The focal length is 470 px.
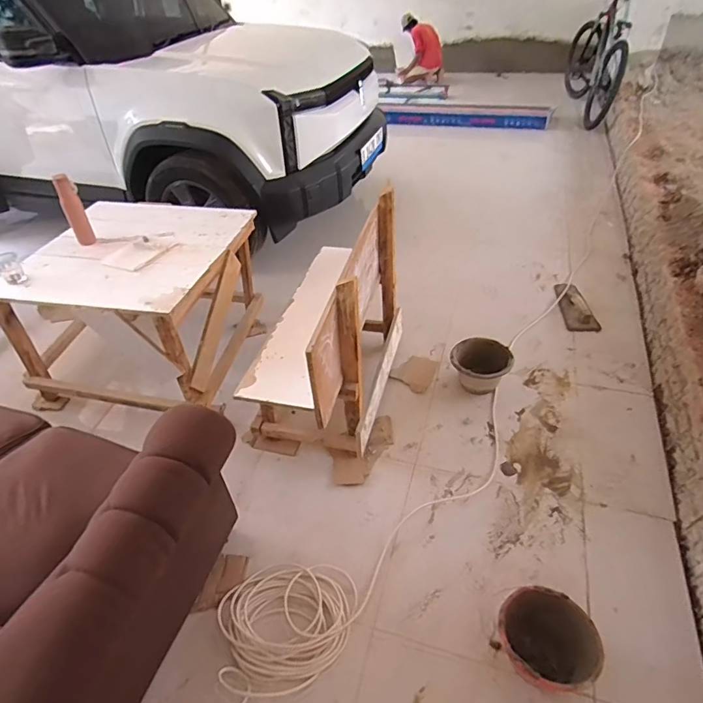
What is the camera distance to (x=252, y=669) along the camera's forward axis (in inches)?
52.53

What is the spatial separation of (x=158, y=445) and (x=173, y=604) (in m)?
0.510

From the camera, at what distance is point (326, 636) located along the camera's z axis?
1.392 metres

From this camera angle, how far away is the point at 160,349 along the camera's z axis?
5.728 feet

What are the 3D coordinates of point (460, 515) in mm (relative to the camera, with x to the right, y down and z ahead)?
(388, 586, 1679)

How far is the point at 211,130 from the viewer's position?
2506 millimetres

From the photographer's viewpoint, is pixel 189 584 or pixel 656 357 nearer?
pixel 189 584

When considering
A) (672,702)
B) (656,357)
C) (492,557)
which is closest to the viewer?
(672,702)

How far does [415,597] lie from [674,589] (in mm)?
810

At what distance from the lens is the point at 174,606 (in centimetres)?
137.5

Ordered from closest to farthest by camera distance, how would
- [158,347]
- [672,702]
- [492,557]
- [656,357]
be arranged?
[672,702], [492,557], [158,347], [656,357]

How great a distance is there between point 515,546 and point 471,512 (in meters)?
0.178

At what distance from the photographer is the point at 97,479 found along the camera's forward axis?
139.7 centimetres

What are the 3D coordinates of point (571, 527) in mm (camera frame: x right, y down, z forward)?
(760, 609, 1622)

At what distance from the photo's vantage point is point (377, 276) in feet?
6.853

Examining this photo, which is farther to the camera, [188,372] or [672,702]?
[188,372]

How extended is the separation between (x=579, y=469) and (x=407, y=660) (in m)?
0.952

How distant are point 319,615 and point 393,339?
1208mm

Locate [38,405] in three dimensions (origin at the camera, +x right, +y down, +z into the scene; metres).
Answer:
(-1.490, 0.259, 2.237)

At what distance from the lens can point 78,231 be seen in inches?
79.93

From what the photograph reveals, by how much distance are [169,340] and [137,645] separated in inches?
37.94

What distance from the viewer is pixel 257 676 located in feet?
4.337

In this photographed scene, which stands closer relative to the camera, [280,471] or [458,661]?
[458,661]
